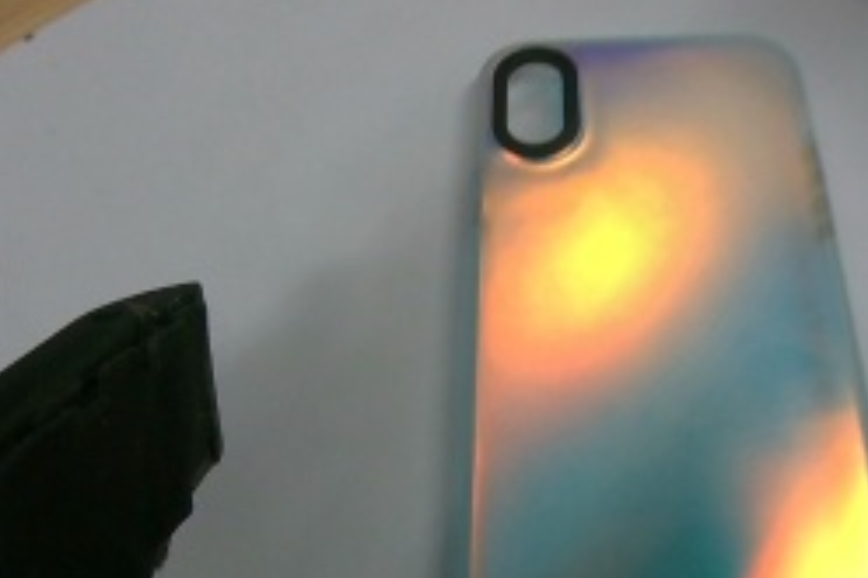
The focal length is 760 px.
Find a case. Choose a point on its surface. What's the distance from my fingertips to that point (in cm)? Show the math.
Where the fingertips would meet: at (582, 338), depth: about 11.4 cm
Case: at (670, 390), depth: about 14.4 cm
Ahead = object depth - fingertip depth = 14.4 - 11.4 = 3.0 cm
Right of the fingertips: about 1.9 cm
Down from the fingertips: about 1.2 cm
Straight-line distance = sqrt(ahead^2 + right^2 + down^2) = sqrt(3.0^2 + 1.9^2 + 1.2^2) = 3.7 cm
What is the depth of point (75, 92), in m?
0.188
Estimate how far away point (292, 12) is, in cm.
20.0
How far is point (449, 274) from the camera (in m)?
0.164
